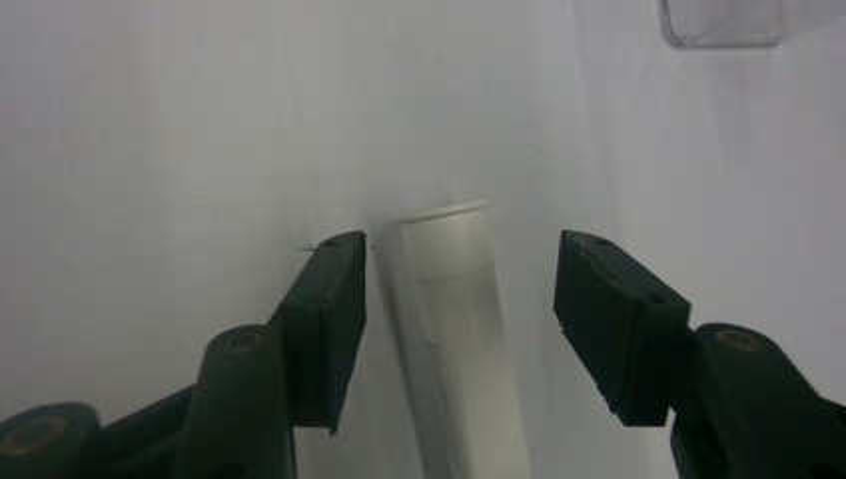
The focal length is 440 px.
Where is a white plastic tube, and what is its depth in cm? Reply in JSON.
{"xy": [445, 232], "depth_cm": 11.2}
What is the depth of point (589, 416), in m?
0.148
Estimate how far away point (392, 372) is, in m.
0.133
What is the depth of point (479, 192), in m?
0.141
